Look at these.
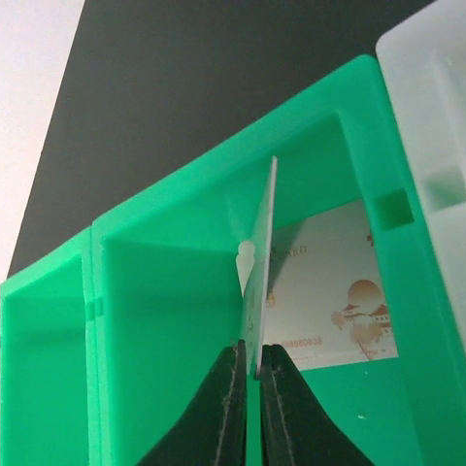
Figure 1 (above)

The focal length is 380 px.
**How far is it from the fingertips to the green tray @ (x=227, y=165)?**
53 millimeters

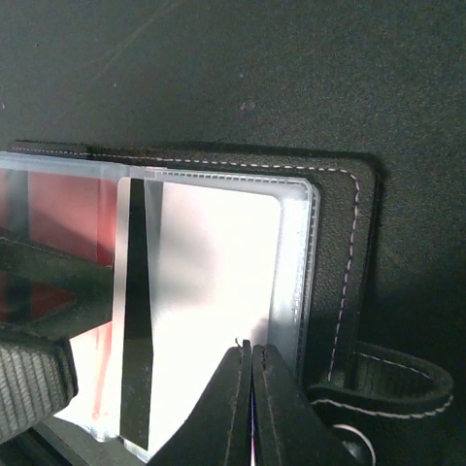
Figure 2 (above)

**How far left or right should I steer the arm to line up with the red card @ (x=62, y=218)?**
left by 63 millimeters

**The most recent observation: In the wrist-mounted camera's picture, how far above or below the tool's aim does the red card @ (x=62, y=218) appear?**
up by 22 millimeters

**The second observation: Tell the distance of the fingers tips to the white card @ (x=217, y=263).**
27 millimeters

